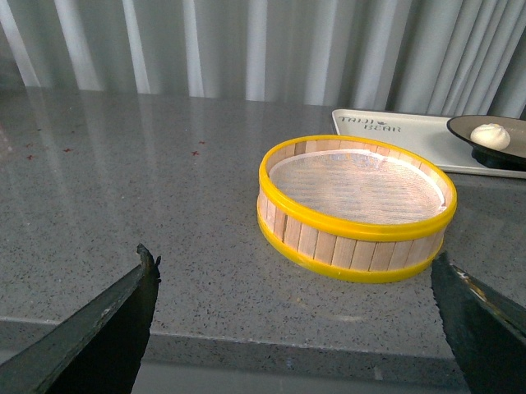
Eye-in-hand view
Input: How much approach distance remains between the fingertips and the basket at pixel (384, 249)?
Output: 0.157 m.
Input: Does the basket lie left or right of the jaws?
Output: Right.
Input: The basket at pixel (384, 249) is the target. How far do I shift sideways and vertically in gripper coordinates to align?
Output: Right by 0.101 m; down by 0.116 m.
